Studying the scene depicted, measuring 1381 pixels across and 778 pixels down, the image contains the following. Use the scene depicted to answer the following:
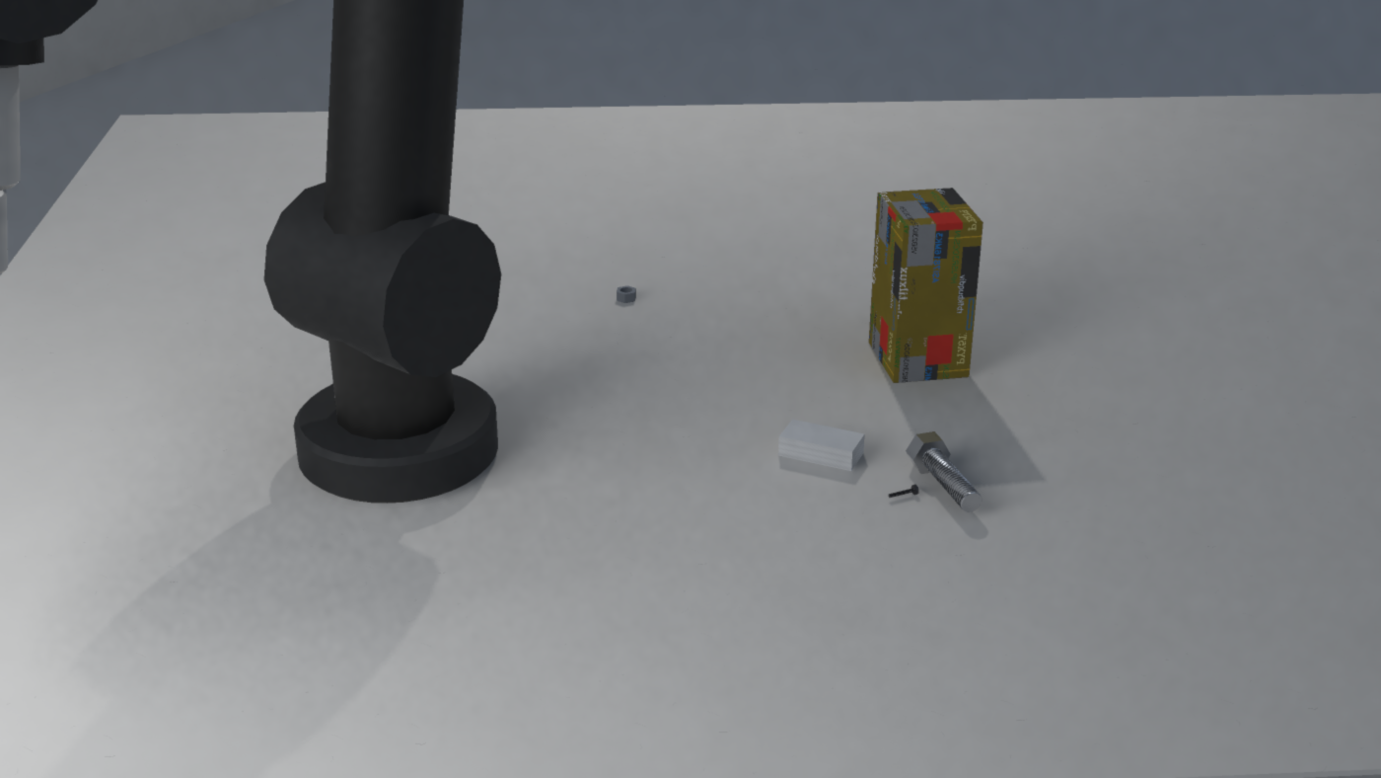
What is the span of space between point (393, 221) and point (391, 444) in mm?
158

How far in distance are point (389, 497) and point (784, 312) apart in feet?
1.38

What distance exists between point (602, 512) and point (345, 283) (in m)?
0.23

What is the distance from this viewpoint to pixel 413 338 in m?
1.08

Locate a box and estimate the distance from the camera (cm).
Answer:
[924, 284], 125.3 cm

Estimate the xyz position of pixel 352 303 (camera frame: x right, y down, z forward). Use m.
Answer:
(-0.218, -0.055, 1.069)

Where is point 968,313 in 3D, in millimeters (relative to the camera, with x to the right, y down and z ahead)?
(213, -58, 1271)

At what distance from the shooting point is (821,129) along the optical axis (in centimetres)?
182.3

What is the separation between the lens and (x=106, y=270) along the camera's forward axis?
1.48 meters

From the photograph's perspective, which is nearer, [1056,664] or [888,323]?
[1056,664]

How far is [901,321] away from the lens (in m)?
1.26

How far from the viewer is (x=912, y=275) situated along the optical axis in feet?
4.09

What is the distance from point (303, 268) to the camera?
3.585 feet

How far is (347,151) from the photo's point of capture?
1.06 metres

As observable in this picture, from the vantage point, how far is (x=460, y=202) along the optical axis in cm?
162.5

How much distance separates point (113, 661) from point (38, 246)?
675 millimetres

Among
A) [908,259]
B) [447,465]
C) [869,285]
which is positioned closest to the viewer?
[447,465]

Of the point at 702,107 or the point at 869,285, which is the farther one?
the point at 702,107
